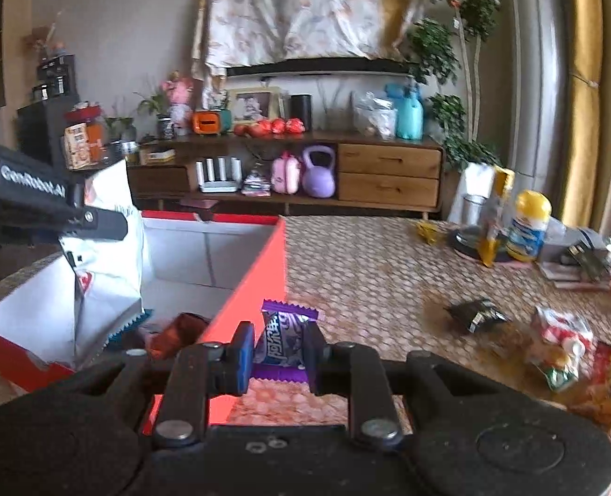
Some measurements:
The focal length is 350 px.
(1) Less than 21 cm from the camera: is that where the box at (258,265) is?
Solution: No.
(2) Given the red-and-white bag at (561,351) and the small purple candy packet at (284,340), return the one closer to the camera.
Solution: The small purple candy packet.
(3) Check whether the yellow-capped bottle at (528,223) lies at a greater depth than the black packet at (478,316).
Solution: Yes.
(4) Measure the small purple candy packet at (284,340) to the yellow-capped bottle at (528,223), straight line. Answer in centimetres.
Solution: 47.6 cm.
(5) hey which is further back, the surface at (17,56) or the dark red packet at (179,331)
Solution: The surface at (17,56).
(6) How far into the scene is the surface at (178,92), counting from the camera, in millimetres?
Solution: 1782 mm.
